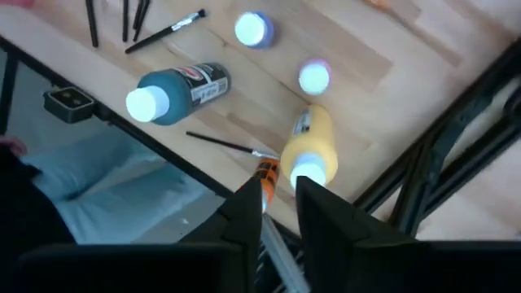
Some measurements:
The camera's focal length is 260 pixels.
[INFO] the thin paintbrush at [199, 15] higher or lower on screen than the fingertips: higher
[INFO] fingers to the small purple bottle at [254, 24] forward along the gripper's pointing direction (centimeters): 15.8
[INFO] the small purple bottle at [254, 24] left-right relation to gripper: left
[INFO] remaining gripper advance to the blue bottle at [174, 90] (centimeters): 13.6
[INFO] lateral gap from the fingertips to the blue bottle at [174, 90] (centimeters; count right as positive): -8.4
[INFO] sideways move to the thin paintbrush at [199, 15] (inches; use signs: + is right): -3.3
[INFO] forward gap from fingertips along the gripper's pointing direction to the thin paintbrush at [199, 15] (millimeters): 268
